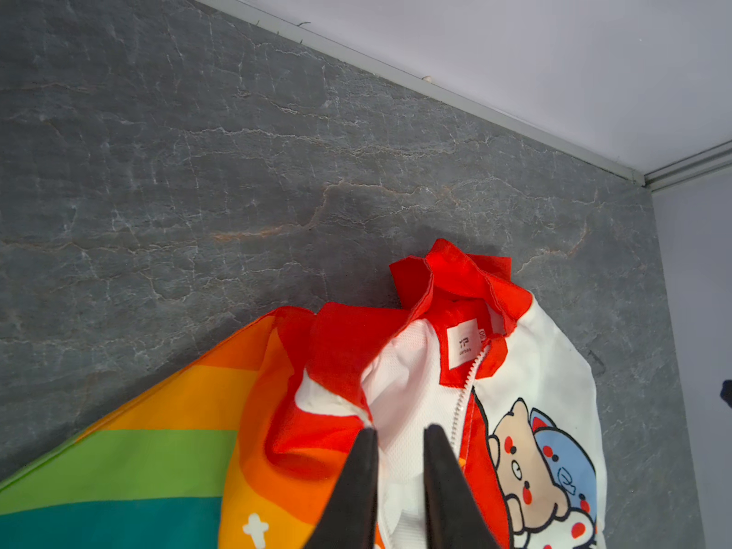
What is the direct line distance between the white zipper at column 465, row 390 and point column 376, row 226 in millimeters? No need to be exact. 162 millimeters.
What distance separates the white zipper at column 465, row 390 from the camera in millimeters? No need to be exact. 230 millimeters.
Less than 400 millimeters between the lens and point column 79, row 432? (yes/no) Yes.
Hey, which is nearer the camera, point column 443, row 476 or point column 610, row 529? Point column 443, row 476.
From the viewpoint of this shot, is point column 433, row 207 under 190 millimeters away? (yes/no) No.
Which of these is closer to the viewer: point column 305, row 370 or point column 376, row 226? Point column 305, row 370.
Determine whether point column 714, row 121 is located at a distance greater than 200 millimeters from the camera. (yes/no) Yes.
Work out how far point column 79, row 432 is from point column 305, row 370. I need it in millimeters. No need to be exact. 145 millimeters.
